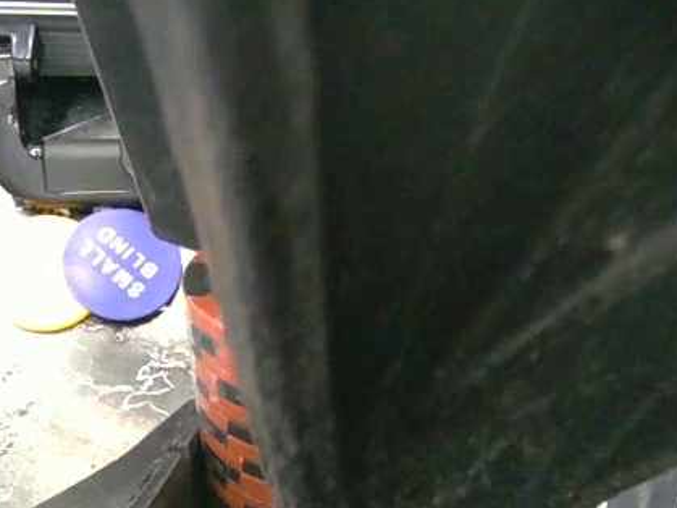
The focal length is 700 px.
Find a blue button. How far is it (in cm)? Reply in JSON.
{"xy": [123, 267], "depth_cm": 28.4}
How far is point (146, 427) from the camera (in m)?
0.276
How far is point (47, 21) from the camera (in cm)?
26.3
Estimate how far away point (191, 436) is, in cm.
12.1
